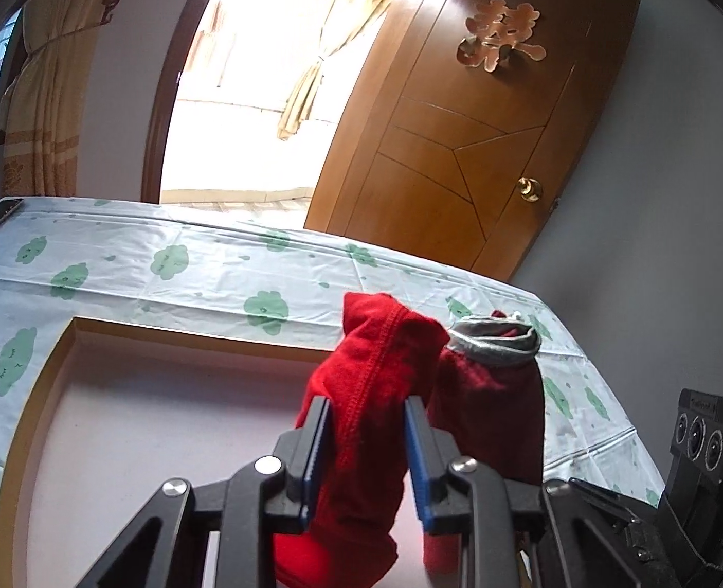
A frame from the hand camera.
Along the viewing direction, how far away is the surface at (610, 326)? (Unit: m)
Answer:
0.598
Give the depth of the surface at (306, 119) relative to the camera. (Unit: m)
Answer:
2.159
Is the surface at (182, 107) set back farther from the camera than the surface at (512, 338)?
Answer:
Yes
Tell me the distance from the viewpoint to the surface at (129, 252). (Unit: m)
Answer:
0.279
Say how much deeper the surface at (530, 81) sits than the surface at (530, 513). (Unit: m)
Answer:
0.577
Can you estimate how far the surface at (610, 326) is from the surface at (306, 119)? (Unit: m)
Answer:
2.345
